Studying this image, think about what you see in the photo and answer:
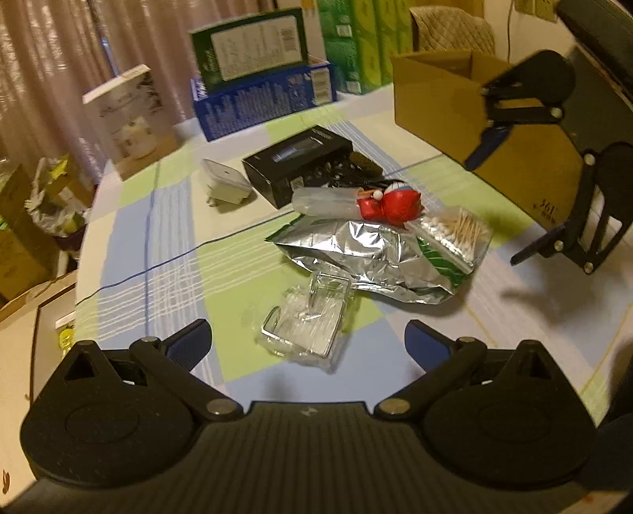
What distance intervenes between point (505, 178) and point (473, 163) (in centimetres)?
13.7

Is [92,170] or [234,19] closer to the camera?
[234,19]

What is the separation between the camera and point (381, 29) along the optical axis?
1.635ft

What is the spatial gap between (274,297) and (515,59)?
3.599ft

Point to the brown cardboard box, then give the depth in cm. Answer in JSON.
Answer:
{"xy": [435, 103], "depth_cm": 35.4}

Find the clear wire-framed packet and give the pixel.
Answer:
(307, 322)

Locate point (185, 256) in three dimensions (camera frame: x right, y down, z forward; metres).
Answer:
(-0.145, 0.006, 0.329)

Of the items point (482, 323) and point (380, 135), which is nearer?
point (482, 323)

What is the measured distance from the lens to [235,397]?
214 millimetres

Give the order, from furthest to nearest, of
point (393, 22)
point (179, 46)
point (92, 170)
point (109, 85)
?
point (92, 170) → point (179, 46) → point (393, 22) → point (109, 85)

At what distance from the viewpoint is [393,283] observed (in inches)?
9.37

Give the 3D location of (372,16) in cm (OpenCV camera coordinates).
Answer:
(13.5, -49.0, 46.4)

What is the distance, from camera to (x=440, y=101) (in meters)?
0.342

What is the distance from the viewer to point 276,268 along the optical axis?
0.299 m

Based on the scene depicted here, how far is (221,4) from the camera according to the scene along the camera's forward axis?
3.223 ft

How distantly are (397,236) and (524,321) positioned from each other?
14.8cm

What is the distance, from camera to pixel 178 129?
595mm

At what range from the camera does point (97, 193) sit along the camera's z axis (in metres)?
0.470

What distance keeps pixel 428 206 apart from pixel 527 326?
0.592ft
